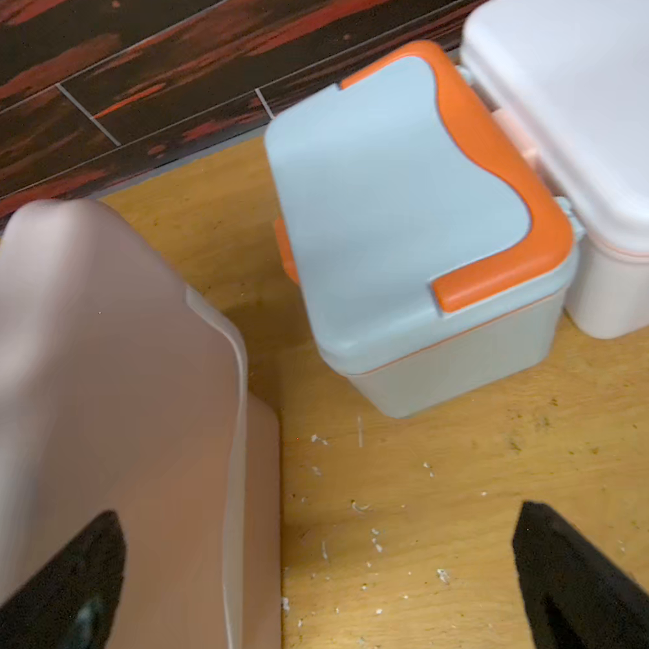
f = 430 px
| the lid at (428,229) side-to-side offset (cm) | right 6 |
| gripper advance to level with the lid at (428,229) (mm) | 169 |
